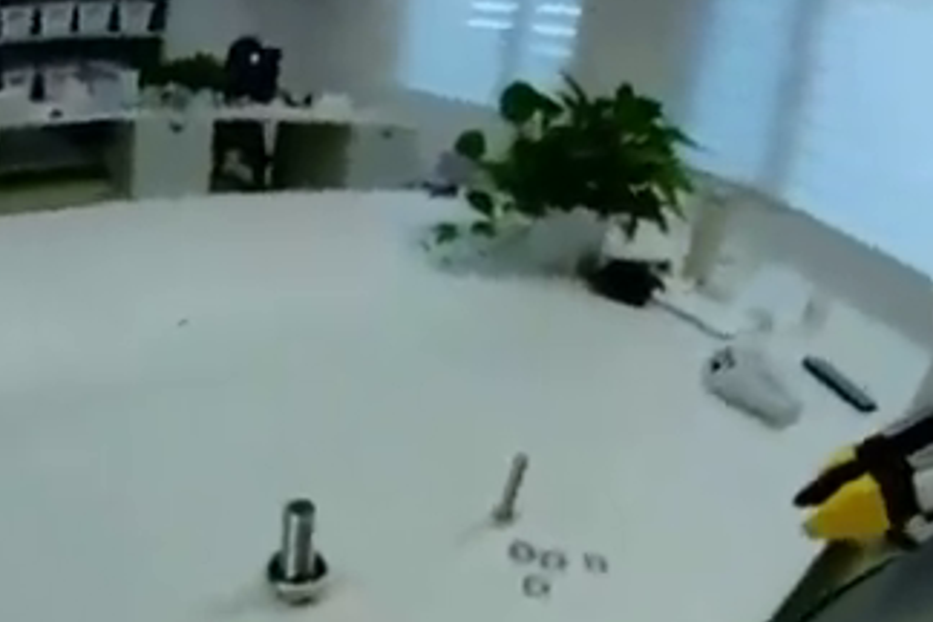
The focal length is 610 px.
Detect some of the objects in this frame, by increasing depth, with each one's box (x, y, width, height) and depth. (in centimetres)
1. large metal bolt: [268, 498, 60, 107], 34.5 cm
2. green potted plant: [435, 78, 259, 190], 91.9 cm
3. white cabinet: [124, 112, 89, 87], 268.2 cm
4. green potted plant: [141, 52, 86, 52], 293.8 cm
5. white cabinet: [343, 124, 83, 66], 355.2 cm

